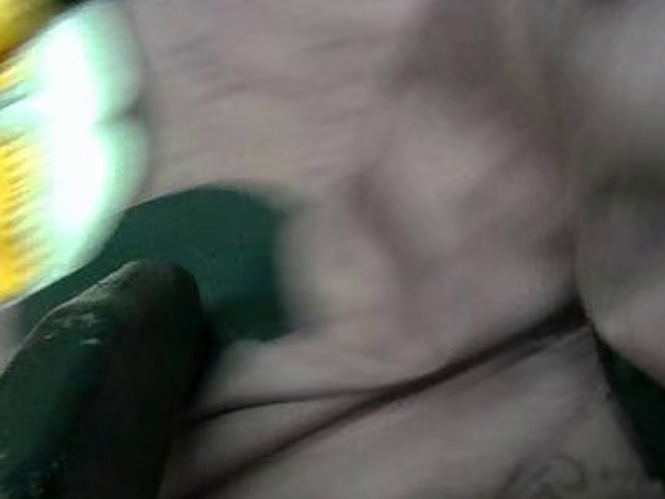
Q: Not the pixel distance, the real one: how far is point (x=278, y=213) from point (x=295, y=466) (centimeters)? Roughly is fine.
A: 4 centimetres
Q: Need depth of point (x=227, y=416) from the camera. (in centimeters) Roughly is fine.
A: 10 centimetres
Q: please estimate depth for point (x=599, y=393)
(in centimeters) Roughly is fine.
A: 9 centimetres
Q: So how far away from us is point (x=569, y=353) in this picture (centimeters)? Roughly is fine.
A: 9 centimetres
